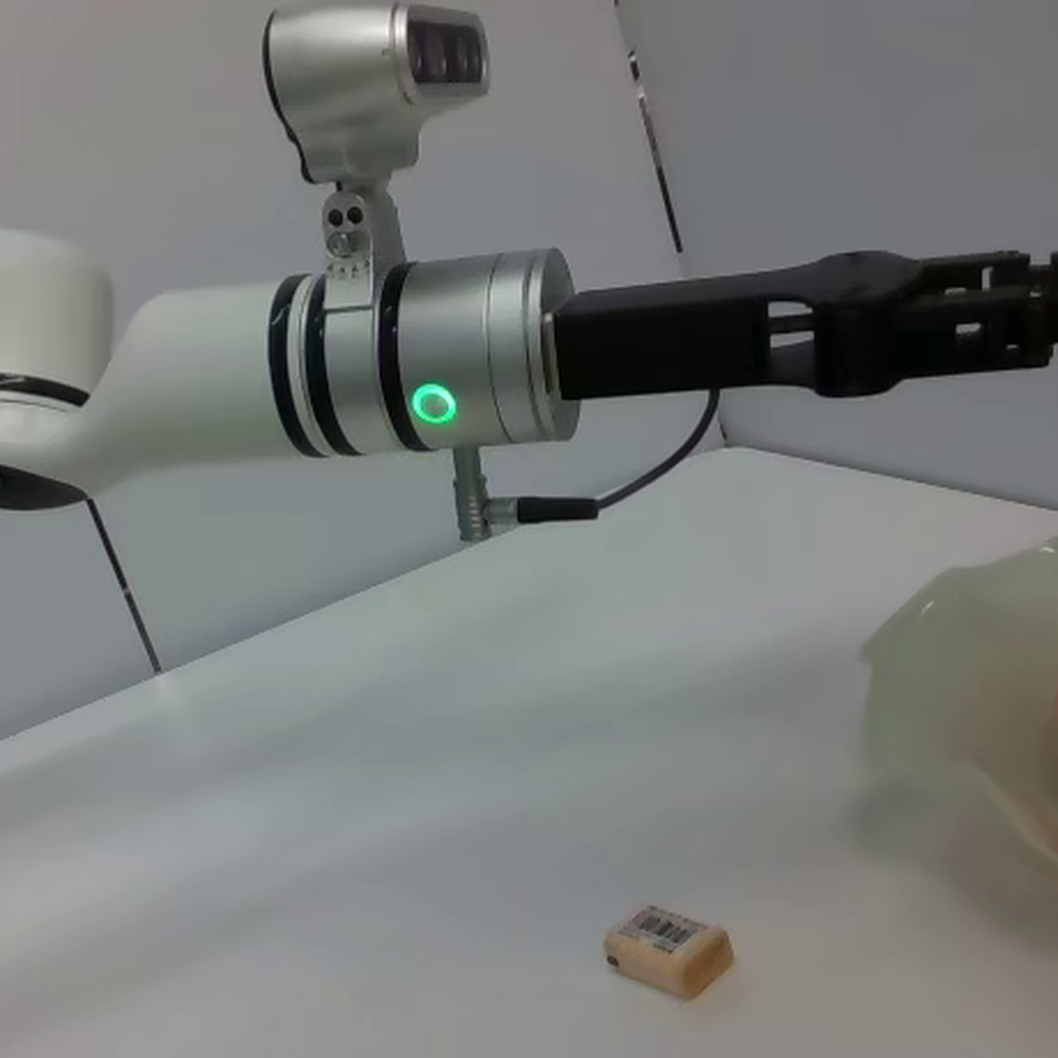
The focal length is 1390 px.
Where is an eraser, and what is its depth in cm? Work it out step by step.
Position in the image: (668, 948)
Endpoints: (609, 932), (726, 972)
Apparent span = √((726 - 609)² + (972 - 932)²) = 124 px
Actual span ≈ 3.6 cm
Distance from the camera = focal length · actual span / apparent span = 1390 · 3.6 / 124 = 40.4 cm
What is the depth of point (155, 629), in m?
0.85
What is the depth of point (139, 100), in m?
0.79
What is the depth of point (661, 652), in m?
0.65
